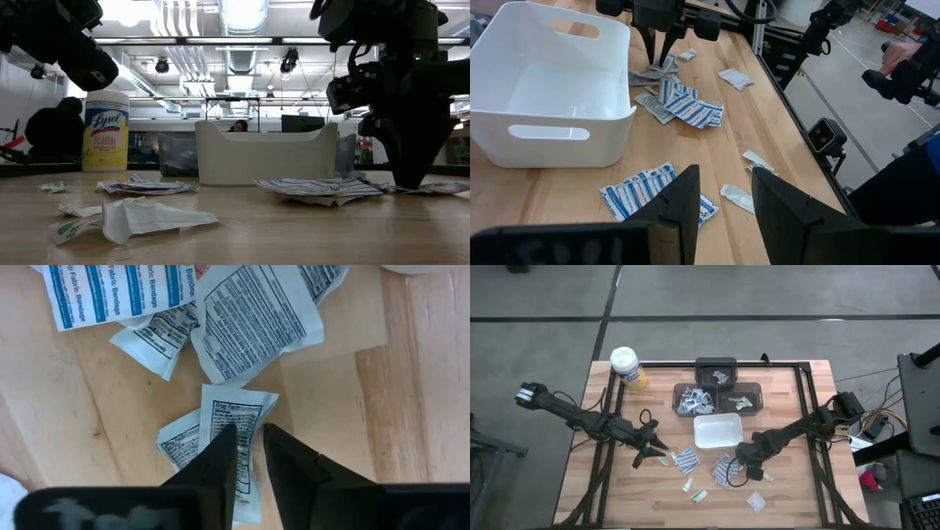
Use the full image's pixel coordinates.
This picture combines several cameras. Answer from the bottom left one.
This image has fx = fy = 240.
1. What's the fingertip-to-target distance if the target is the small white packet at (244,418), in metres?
0.012 metres away.
